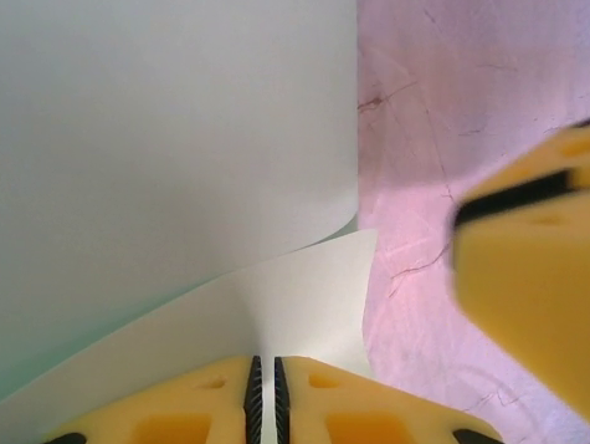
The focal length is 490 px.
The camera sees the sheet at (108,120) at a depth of 6 cm.
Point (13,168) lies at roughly 6 cm from the camera.
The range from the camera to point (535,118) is 15 cm.
